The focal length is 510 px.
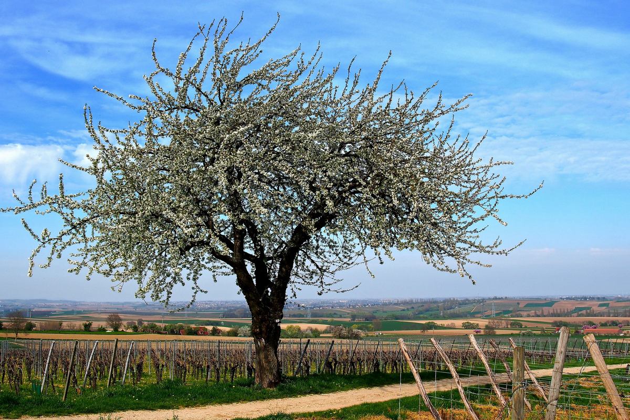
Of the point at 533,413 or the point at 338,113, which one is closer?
the point at 533,413

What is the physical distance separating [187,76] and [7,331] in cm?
7889

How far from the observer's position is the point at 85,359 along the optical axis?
31.7m

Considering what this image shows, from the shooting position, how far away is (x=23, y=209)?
51.1 ft

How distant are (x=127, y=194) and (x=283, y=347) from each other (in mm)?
21257

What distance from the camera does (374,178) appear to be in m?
17.0

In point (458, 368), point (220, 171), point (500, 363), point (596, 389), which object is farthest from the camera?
point (500, 363)

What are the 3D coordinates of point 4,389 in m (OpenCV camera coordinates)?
(-12.05, 6.97, 19.97)

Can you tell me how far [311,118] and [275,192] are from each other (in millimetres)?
3095

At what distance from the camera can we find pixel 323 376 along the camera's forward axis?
1905 centimetres

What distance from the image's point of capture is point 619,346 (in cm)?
5228

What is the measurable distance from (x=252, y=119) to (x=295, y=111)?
178 centimetres

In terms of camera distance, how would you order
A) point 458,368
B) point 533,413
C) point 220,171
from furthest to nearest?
point 458,368 > point 220,171 > point 533,413

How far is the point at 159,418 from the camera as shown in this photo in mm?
12969

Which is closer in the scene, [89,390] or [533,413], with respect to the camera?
[533,413]

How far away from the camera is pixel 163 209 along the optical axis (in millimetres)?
15492

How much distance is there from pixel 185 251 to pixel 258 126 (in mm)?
4654

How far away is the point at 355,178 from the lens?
55.6ft

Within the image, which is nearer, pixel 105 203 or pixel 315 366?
pixel 105 203

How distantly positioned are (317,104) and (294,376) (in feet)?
33.1

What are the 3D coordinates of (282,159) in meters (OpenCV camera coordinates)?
(-1.05, -1.62, 16.41)

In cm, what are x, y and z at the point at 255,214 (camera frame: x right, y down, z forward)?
(-183, 14, 1588)

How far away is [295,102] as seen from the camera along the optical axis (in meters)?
17.0
